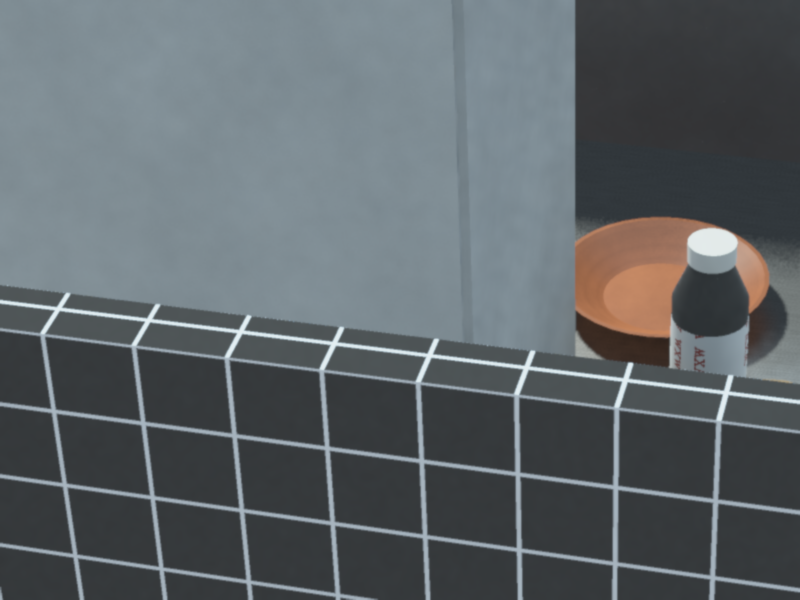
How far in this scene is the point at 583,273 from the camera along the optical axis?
1743 millimetres

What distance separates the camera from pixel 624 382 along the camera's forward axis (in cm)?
67.6

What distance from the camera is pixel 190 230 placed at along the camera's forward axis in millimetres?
1300

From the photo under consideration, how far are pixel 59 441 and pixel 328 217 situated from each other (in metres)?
0.554

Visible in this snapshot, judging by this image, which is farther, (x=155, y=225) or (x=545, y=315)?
(x=545, y=315)

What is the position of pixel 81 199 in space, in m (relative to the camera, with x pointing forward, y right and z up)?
(1.308, -0.163, 0.052)

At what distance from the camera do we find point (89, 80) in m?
1.263

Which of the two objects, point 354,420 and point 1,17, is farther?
point 1,17

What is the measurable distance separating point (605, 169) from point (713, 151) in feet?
0.544

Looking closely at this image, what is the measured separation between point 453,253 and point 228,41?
0.153 m

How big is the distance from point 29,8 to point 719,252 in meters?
0.490

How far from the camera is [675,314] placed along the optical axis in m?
1.572

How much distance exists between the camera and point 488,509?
0.699 meters

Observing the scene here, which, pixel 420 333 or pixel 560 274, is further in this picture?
pixel 560 274

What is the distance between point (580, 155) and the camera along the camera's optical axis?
189.3 cm

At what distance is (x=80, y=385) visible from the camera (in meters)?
0.712

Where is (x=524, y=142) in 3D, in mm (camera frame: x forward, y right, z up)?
(1359, 66, 84)
